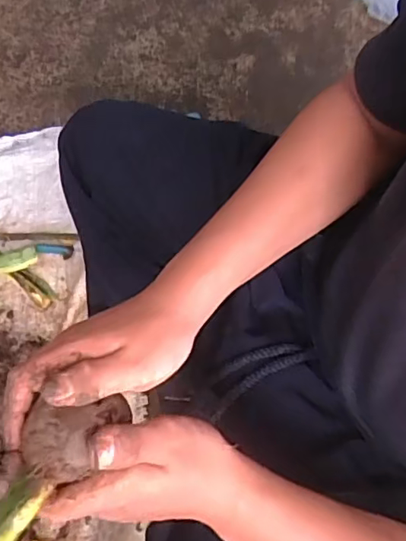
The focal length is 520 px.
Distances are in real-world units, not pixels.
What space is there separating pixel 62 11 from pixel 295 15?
46.3cm

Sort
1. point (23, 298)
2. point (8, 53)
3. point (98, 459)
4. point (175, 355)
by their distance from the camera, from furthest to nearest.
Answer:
point (8, 53) > point (23, 298) > point (175, 355) > point (98, 459)

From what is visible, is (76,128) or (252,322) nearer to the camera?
(252,322)

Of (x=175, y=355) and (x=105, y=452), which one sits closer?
(x=105, y=452)

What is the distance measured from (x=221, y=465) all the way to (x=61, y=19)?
89.2cm

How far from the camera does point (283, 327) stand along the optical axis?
1.727ft

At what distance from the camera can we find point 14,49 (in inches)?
36.03

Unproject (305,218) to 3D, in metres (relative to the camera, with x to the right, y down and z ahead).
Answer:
(0.079, -0.043, 0.417)

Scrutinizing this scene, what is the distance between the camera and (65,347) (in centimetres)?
34.5

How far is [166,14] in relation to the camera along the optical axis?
0.95 metres

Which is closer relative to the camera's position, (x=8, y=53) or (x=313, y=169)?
(x=313, y=169)

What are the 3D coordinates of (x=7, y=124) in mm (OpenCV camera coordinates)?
(-343, -254, 865)

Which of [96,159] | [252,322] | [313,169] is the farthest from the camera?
[96,159]

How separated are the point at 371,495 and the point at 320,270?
18.4 centimetres

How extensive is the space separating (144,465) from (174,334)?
78 mm

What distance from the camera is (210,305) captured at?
1.246 feet

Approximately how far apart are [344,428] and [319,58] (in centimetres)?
71.3

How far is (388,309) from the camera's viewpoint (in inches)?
15.16

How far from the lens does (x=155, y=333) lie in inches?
13.90

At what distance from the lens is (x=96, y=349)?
343 millimetres

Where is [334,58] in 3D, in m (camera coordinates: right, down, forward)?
(0.250, -0.401, 0.953)

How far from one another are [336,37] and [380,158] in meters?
0.66

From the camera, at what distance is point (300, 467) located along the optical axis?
18.55 inches
